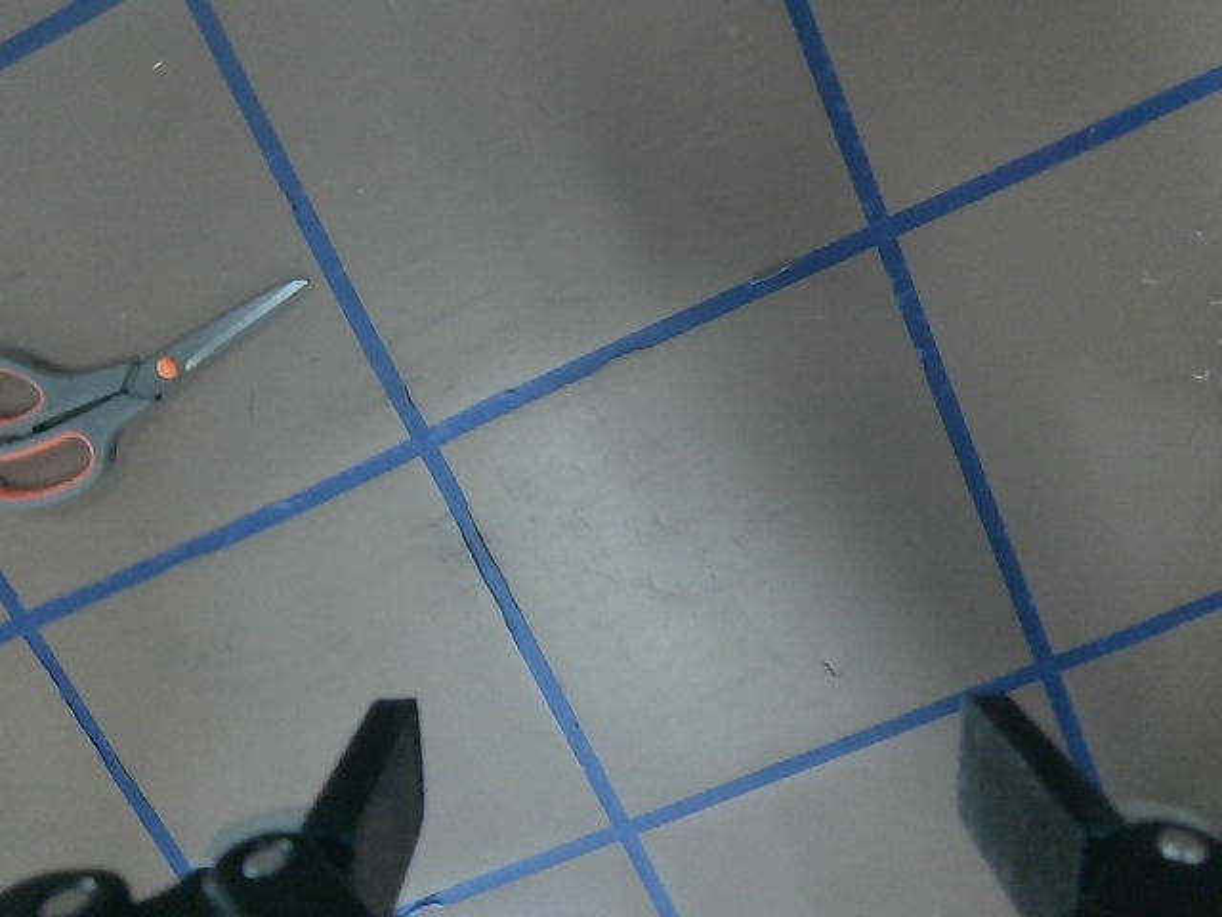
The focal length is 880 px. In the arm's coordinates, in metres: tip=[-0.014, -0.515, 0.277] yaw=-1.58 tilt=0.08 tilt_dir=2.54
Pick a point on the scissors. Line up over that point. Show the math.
Scissors: pixel (62, 430)
Going straight down, the gripper lands at: (666, 481)
Gap right in the picture ~ -0.296 m
Gap up in the picture ~ 0.028 m
Picture right, in the arm's axes = (cos(yaw), sin(yaw)) = (cos(-1.58), sin(-1.58)) = (-0.009, -1.000)
Picture up, in the arm's axes = (-sin(yaw), cos(yaw)) = (1.000, -0.009)
Move = gap right * picture right + gap up * picture up = -0.296 * (-0.009, -1.000) + 0.028 * (1.000, -0.009) = (0.031, 0.296) m
Goal = tip + move = (-0.014, -0.515) + (0.031, 0.296) = (0.017, -0.219) m
Length of the move = sqrt(0.031**2 + 0.296**2) = 0.298 m
Lined up before moving (within 0.02 m)? 0.298 >= 0.02, so no
